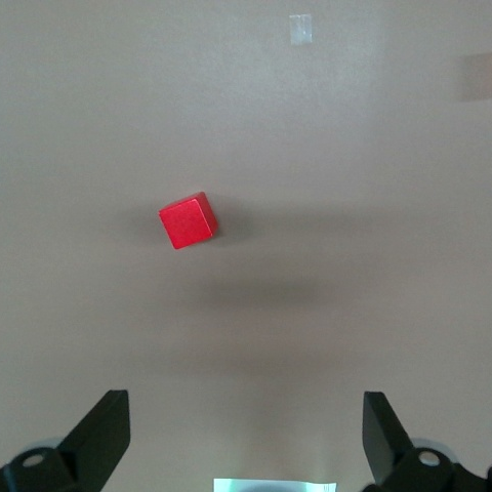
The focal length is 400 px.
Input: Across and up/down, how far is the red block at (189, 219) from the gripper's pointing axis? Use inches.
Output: The gripper should go 3.3 in to the left and 2.8 in up.
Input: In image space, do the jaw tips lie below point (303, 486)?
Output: No.
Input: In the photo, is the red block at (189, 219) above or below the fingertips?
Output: In the photo, the red block at (189, 219) is above the fingertips.
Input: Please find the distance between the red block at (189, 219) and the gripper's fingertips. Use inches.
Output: My estimate: 12.3 in.
